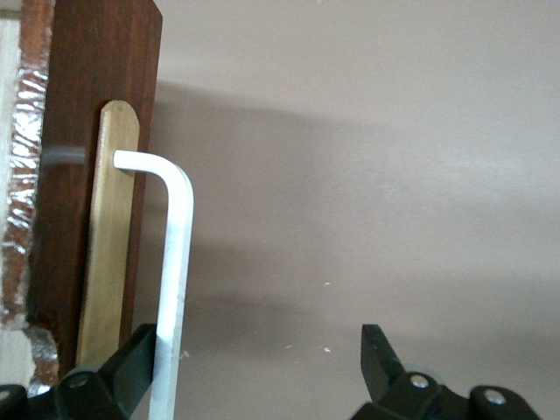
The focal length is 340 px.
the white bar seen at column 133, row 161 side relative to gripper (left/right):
left
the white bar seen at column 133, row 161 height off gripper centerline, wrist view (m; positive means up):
0.086
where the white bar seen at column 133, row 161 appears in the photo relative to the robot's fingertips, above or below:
above
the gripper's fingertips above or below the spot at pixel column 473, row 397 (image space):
above
